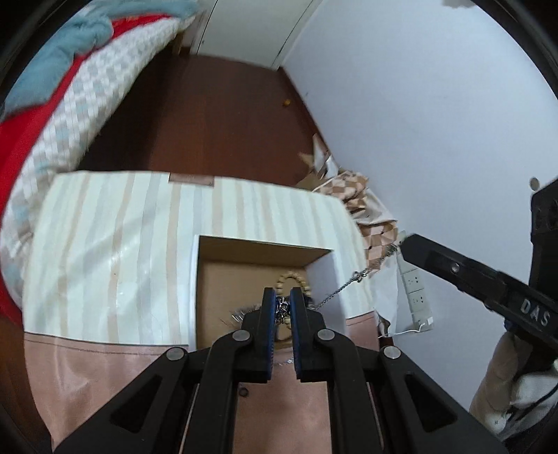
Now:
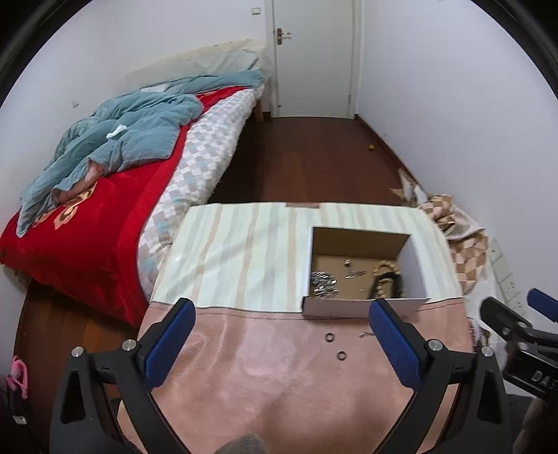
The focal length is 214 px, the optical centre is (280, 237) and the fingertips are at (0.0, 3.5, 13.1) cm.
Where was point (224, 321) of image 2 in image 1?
[102, 360]
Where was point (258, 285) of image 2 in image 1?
[130, 308]
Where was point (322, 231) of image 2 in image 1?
[212, 240]
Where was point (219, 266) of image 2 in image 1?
[84, 278]
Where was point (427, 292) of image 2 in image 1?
[343, 320]
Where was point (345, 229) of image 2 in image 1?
[245, 239]
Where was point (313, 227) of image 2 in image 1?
[199, 235]
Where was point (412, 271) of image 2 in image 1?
[327, 293]
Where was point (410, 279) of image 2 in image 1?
[323, 300]
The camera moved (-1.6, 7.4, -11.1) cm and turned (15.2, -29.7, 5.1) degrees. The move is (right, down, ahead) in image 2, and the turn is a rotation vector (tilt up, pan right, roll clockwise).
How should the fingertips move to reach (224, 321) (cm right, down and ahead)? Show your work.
In image 1: (102, 360)
Lens distortion: too large to triangulate
Estimated depth ≈ 29.5 cm
Right of the camera ≈ -8.5 cm
Down from the camera ≈ 12.5 cm
Offset = (right, down, depth) - fingertips = (-8.5, 12.5, 29.5) - (0.0, 3.5, 13.1) = (-8.5, 9.0, 16.4) cm
Between the fingers? no
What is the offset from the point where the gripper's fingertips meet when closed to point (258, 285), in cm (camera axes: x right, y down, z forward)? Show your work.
In image 1: (130, 308)
Lens distortion: too large to triangulate
Estimated depth ≈ 33.6 cm
Right of the camera ≈ -3.6 cm
Down from the camera ≈ 7.7 cm
Offset = (right, down, depth) - fingertips = (-3.6, 7.7, 33.6) - (0.0, 3.5, 13.1) = (-3.6, 4.2, 20.5) cm
Between the fingers? no
